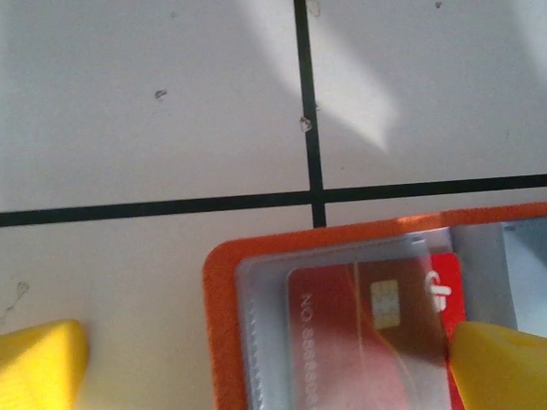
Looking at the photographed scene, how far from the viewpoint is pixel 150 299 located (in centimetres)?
9.7

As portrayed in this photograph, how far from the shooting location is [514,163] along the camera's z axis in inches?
4.60

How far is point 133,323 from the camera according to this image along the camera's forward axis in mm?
96

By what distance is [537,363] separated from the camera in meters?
0.07

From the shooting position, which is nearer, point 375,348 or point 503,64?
point 375,348

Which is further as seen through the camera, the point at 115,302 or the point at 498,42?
the point at 498,42

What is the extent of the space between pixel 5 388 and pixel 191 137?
0.225 ft

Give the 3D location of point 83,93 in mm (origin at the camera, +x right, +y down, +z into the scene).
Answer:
(-51, -30, 97)

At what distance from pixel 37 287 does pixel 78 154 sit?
36mm

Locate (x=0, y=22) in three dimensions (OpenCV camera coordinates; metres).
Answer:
(-0.072, -0.048, 0.095)

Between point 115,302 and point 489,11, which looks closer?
point 115,302

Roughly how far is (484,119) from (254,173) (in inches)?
2.90

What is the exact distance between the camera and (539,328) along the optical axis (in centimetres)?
9.9

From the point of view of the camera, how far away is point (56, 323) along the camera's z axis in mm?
86

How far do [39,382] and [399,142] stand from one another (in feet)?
0.36

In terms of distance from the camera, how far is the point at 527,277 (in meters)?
0.10

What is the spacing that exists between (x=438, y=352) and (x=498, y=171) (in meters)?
0.06

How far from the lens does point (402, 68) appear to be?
0.11 meters

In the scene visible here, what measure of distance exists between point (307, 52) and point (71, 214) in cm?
7.9

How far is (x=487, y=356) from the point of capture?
0.08 m

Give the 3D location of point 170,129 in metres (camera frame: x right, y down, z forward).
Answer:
(-0.028, -0.021, 0.100)
